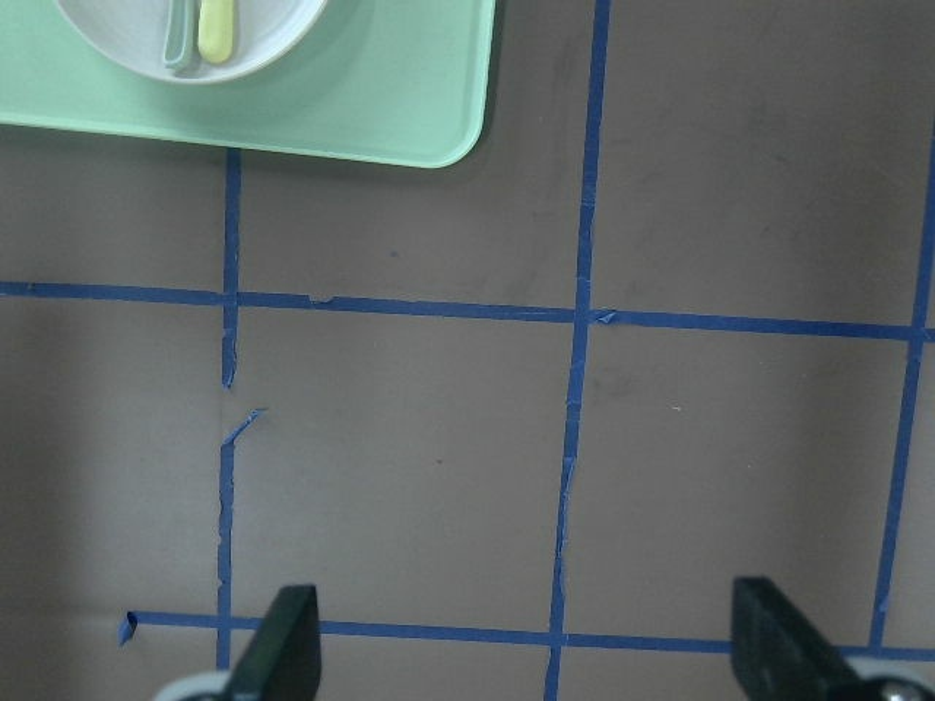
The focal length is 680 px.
[request] remaining TCP advance to the plate near (x=279, y=31)? Report lengths in cm. A rough figure will do.
[reply] 31
[request] in gripper frame, up/down to the plate near (x=279, y=31)? Report lengths in cm. A rough figure will do. Positive means down.
[reply] -24
[request] If the gripper were to line up with the plate near (x=279, y=31), would it shift left or right?
[reply] left
